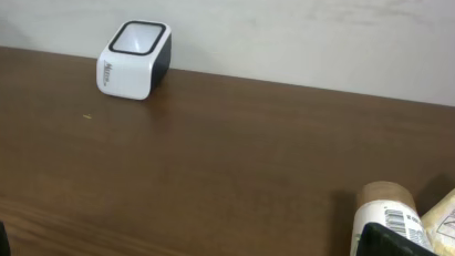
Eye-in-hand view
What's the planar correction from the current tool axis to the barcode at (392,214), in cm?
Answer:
Go 16.4 cm right and 12.0 cm down.
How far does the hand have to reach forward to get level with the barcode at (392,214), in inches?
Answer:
Close to 5.9 in.
